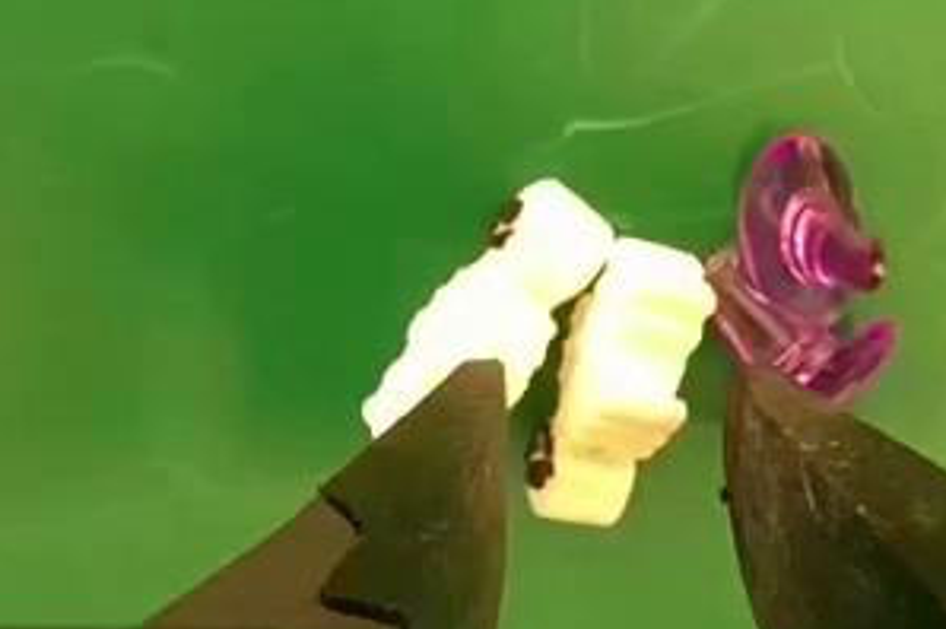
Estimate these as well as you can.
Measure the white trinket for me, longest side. 3.5 cm
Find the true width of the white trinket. 1.5 cm
